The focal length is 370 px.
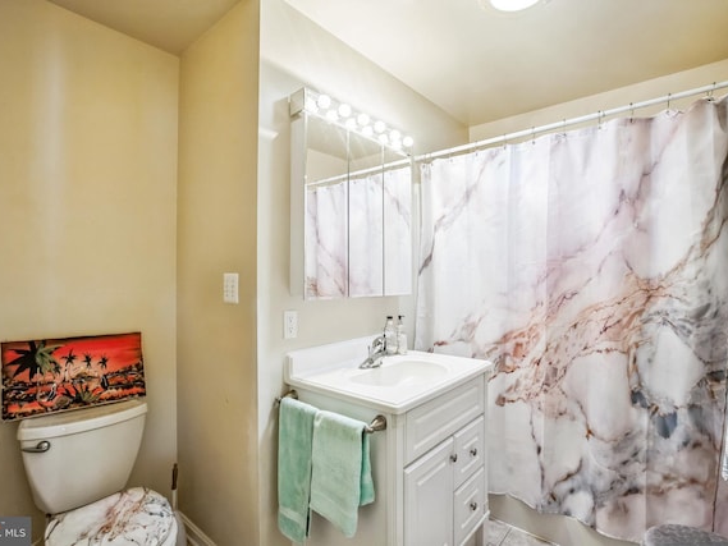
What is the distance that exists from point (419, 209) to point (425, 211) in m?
0.06

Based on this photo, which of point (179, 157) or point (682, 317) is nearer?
point (682, 317)

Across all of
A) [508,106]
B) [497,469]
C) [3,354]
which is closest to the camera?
[3,354]

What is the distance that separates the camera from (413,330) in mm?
2287

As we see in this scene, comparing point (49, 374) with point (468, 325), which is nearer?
point (49, 374)

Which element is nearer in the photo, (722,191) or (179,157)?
(722,191)

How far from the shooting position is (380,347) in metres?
1.89

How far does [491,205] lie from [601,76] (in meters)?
0.97

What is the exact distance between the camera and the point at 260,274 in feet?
4.75

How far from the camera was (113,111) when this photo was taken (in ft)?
5.55

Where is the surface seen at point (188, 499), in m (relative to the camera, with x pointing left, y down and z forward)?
(0.87, 1.12, 1.81)

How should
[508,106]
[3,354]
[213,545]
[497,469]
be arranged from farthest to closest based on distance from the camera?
[508,106], [497,469], [213,545], [3,354]

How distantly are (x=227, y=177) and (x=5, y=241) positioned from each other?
885 mm

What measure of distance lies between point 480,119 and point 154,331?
249 cm

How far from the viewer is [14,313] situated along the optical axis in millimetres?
1433

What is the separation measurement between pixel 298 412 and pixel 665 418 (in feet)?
4.96

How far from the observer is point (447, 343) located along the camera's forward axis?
7.08 ft

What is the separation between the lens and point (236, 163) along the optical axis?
1547 millimetres

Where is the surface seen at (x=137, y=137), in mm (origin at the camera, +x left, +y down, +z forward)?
(1106, -661, 1769)

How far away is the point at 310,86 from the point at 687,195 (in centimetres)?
163

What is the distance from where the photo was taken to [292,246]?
155 centimetres

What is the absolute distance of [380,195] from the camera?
6.38 ft

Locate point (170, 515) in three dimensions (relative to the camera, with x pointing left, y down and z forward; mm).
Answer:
(714, 896, 1342)
